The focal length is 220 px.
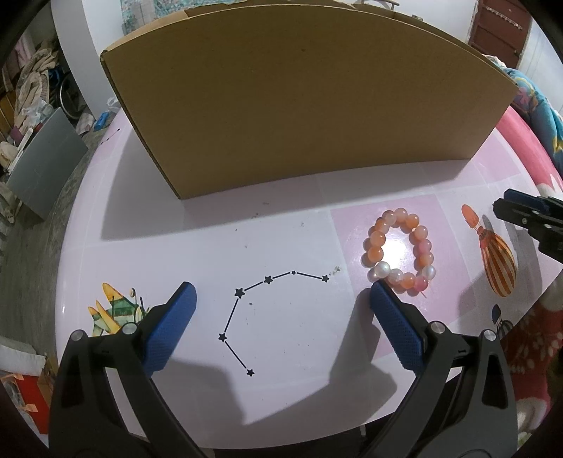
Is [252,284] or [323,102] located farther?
[252,284]

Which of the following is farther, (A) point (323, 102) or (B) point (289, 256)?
(B) point (289, 256)

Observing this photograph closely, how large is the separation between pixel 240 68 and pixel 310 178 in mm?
91

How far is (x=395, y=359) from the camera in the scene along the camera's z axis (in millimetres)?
93

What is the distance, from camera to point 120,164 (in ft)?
0.534

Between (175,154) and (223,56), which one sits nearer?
(223,56)

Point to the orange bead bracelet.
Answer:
[399,250]

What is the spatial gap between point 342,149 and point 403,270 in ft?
0.282

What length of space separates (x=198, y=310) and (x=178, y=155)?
0.285 feet

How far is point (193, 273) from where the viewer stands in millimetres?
118

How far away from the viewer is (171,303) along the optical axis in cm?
8.5

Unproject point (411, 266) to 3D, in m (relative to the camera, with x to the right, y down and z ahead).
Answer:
(0.082, 0.027, 0.118)

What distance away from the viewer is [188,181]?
0.127m

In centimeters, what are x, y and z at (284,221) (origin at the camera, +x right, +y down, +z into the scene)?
(0.1, -0.2, 13.4)

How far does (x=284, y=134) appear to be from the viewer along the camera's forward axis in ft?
0.361

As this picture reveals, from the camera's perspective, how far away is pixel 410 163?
0.516 ft

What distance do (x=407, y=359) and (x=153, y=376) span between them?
13.3cm

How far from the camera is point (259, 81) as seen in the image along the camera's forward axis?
7.8cm
